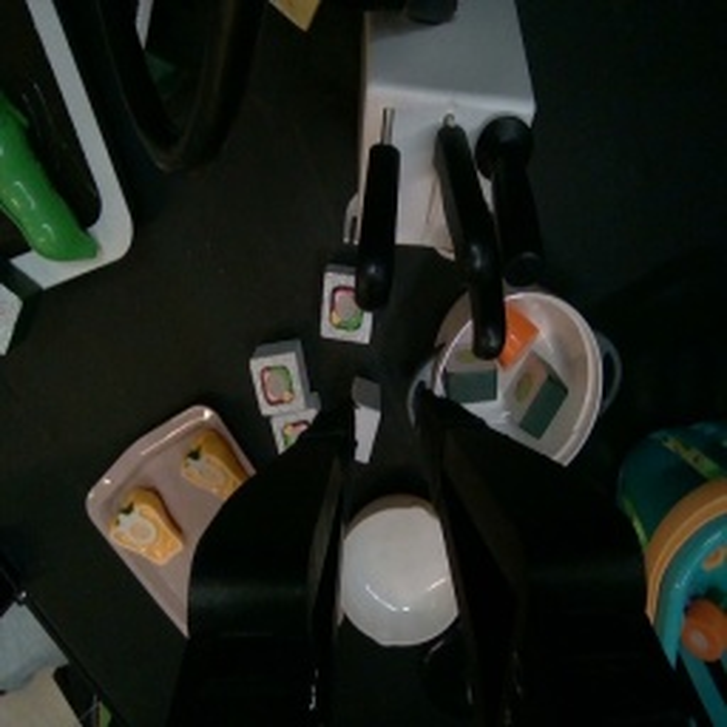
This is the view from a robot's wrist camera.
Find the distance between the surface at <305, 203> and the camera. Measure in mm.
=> It's 319 millimeters away.
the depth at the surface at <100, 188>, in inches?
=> Roughly 11.3 inches.
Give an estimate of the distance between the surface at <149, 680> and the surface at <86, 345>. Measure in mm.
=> Somewhere around 287 millimeters.
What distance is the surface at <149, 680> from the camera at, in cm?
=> It's 46.7 centimeters away.
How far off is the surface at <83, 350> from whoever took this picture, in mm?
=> It's roughly 353 millimeters from the lens.
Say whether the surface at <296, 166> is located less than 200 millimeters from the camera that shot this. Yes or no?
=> No.
